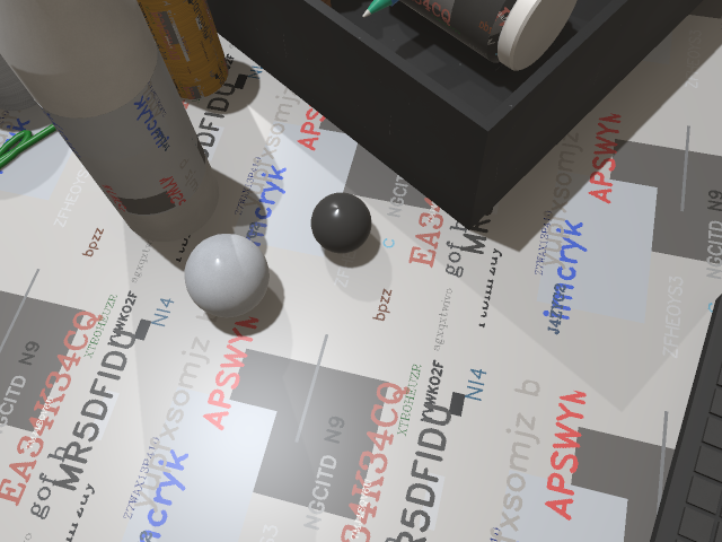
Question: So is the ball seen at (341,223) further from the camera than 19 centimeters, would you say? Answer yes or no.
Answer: yes

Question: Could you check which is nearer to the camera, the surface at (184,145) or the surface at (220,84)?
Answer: the surface at (184,145)

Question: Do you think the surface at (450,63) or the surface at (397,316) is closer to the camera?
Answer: the surface at (397,316)

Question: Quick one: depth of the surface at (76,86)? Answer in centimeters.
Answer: 35.6 centimeters

